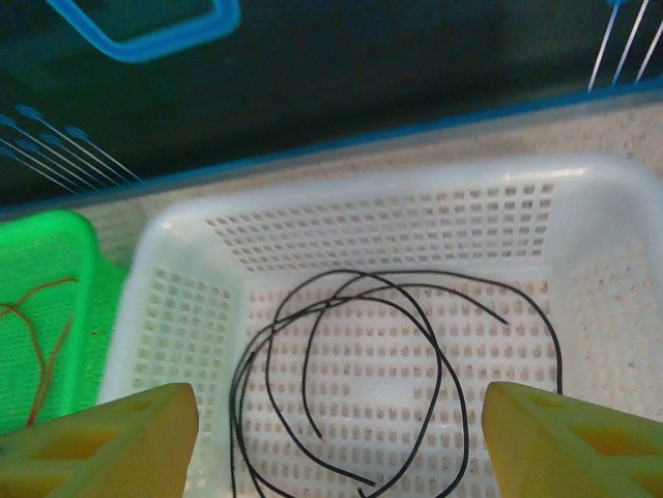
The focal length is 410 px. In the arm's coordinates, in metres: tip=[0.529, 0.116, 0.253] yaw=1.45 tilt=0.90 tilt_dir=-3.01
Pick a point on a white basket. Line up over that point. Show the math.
White basket: pixel (565, 227)
Spot straight below the gripper: (434, 417)
Gap right in the image ≈ 0.101 m
Gap up in the image ≈ 0.114 m
Image right, in the arm's axes = (cos(yaw), sin(yaw)) = (cos(1.45), sin(1.45)) = (0.121, 0.993)
Image up, in the arm's axes = (-sin(yaw), cos(yaw)) = (-0.993, 0.121)
Move = gap right · image right + gap up · image up = 0.101 · (0.121, 0.993) + 0.114 · (-0.993, 0.121) = (-0.101, 0.114) m
New position = tip + move = (0.529, 0.116) + (-0.101, 0.114) = (0.428, 0.230) m
Distance to move = √((-0.101)² + 0.114²) = 0.152 m
Already lined up (within 0.02 m)? 0.152 ≥ 0.02, so no
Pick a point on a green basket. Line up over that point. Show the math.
Green basket: pixel (52, 246)
Spot straight below the gripper: (434, 417)
Gap right in the image ≈ -0.353 m
Gap up in the image ≈ 0.163 m
Image right, in the arm's axes = (cos(yaw), sin(yaw)) = (cos(1.45), sin(1.45)) = (0.121, 0.993)
Image up, in the arm's axes = (-sin(yaw), cos(yaw)) = (-0.993, 0.121)
Move = gap right · image right + gap up · image up = -0.353 · (0.121, 0.993) + 0.163 · (-0.993, 0.121) = (-0.205, -0.331) m
New position = tip + move = (0.529, 0.116) + (-0.205, -0.331) = (0.324, -0.215) m
Distance to move = √((-0.205)² + (-0.331)²) = 0.389 m
Already lined up (within 0.02 m)? 0.389 ≥ 0.02, so no
